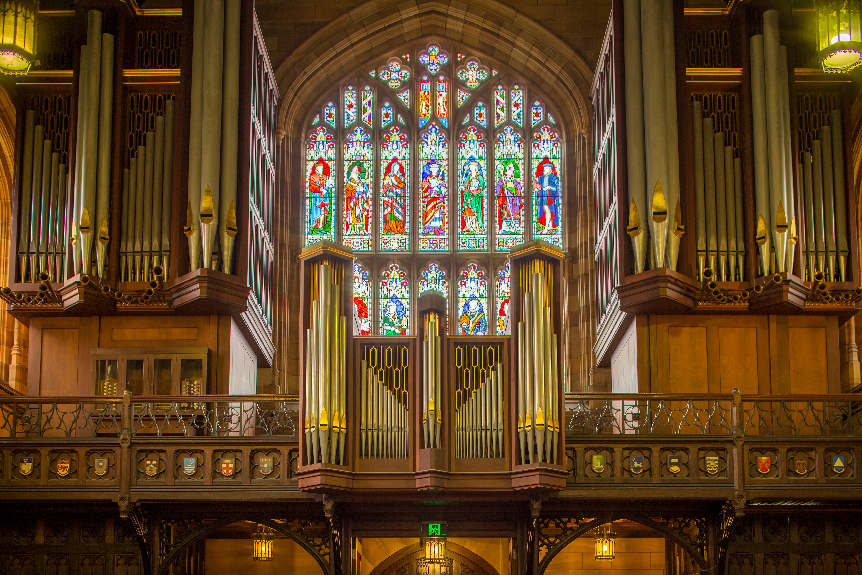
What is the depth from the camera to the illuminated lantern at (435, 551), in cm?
1834.4
